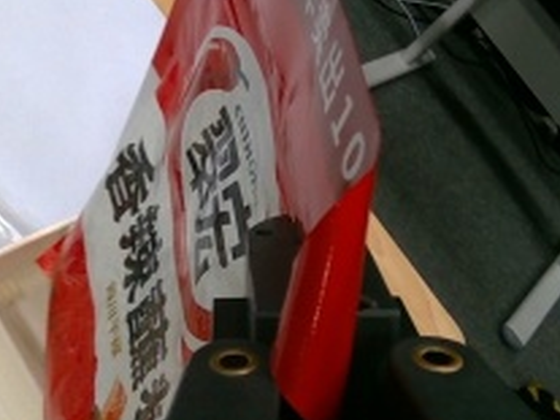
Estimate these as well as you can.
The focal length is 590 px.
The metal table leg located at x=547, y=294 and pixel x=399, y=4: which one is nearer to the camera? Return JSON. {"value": "metal table leg located at x=547, y=294"}
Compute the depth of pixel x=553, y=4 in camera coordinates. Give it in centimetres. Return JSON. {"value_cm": 171.3}
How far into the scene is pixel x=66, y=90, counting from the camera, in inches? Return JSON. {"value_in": 14.7}
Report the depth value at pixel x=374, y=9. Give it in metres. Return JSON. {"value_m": 1.885}
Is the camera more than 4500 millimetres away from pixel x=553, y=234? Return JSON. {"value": false}
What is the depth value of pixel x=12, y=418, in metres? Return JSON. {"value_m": 0.274}
